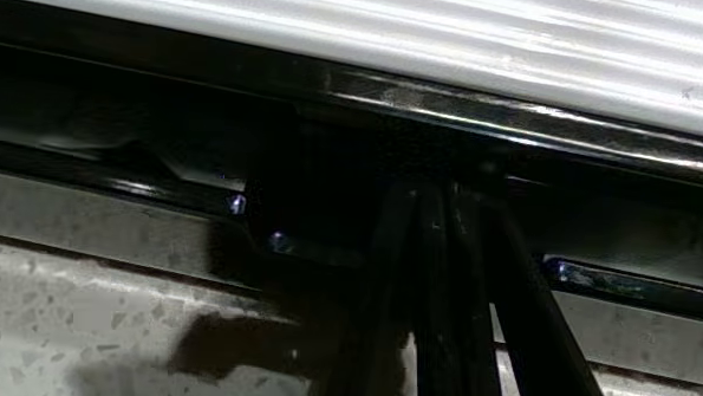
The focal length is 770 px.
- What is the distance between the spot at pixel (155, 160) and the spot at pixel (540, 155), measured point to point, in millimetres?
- ~59 mm.
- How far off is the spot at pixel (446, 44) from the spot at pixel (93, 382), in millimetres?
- ~99 mm.
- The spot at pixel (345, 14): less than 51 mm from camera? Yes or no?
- No.
